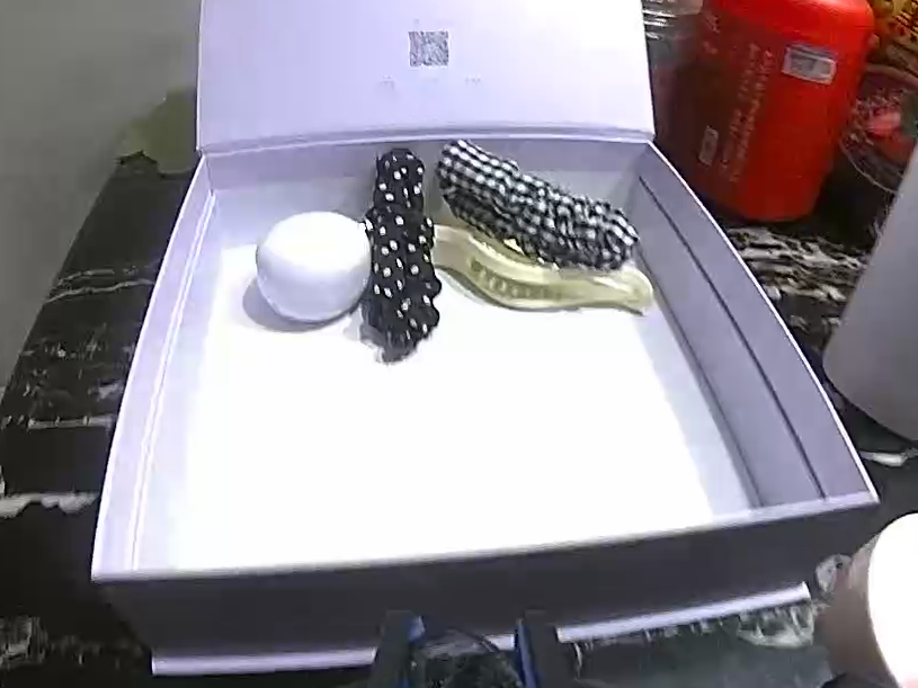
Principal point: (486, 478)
Tell me the coordinates of the pale hair clip in the camera's frame of reference, where the axes are x forward, y right, z up, in inches. (11.6, 1.4, 2.8)
Could you estimate the x, y, z coordinates of the small white jar relative to the camera? I'd like them in inches, and the axes are x forward, y right, z up. (10.7, -2.5, 2.8)
